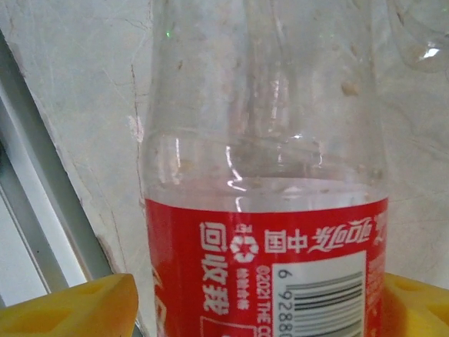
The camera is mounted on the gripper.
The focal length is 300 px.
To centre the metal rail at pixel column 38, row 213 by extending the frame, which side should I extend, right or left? left
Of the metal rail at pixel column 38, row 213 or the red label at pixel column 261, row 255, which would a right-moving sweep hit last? the red label
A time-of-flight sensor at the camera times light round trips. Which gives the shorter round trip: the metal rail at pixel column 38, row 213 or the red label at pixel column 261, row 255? the red label
